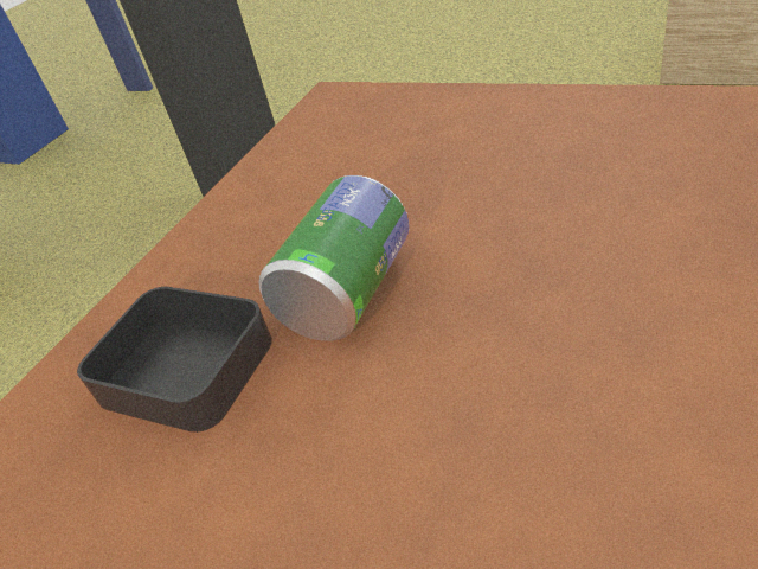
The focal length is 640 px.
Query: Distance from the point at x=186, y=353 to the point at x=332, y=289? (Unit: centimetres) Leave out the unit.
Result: 14
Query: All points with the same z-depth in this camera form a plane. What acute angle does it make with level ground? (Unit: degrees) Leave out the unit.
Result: 50
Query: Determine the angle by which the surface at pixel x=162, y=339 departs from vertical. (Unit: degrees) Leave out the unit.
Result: 90
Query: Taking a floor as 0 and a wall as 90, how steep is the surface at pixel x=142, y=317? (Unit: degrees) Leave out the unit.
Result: 90
